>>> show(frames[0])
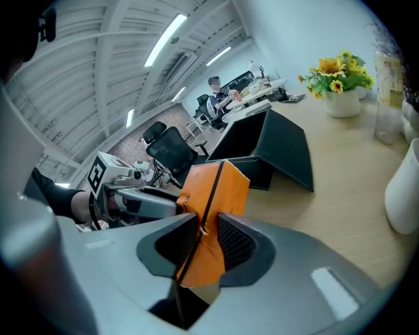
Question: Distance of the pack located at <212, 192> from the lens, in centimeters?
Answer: 11.0 centimeters

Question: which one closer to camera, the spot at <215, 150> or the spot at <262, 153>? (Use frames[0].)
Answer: the spot at <262, 153>

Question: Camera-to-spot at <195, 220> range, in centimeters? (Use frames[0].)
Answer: 10.2 centimeters

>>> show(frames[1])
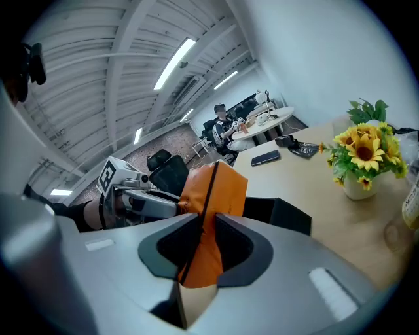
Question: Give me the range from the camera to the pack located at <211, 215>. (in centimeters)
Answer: 10.8 centimeters

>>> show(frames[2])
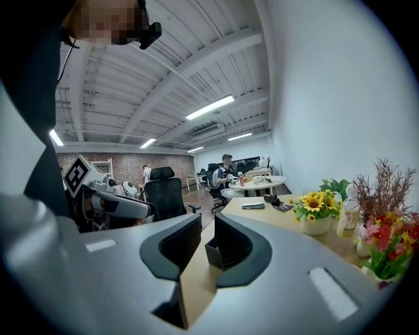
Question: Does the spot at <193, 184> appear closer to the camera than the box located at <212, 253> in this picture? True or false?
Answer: false

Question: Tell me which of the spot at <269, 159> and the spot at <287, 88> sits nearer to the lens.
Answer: the spot at <287, 88>

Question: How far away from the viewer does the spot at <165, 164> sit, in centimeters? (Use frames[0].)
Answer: 125.7 centimeters

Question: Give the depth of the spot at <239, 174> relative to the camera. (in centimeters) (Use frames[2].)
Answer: 202.9 centimeters

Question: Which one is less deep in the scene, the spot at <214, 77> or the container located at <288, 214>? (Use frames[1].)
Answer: the container located at <288, 214>

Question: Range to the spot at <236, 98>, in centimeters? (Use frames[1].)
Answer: 412.6 centimeters

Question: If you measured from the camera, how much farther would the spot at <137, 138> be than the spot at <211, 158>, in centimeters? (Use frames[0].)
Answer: 387.2 centimeters

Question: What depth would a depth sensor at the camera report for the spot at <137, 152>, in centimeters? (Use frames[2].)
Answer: 415.6 centimeters

